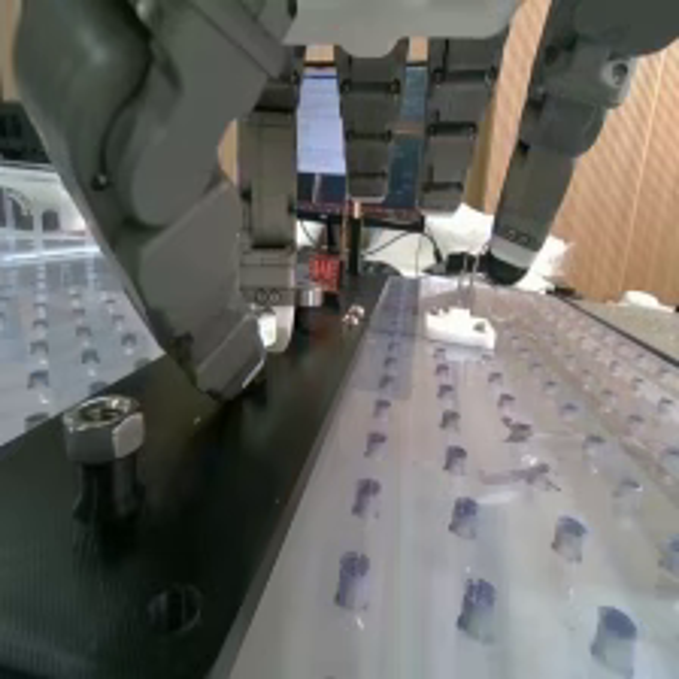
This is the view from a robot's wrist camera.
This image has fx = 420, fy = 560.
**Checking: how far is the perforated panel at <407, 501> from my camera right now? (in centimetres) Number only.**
10.1

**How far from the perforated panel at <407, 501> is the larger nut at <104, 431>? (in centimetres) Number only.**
6.7

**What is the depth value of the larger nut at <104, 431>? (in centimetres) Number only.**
7.4

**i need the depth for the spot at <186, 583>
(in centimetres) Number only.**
6.5

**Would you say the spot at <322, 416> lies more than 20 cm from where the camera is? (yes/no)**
no

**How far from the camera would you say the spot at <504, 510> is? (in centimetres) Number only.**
10.1

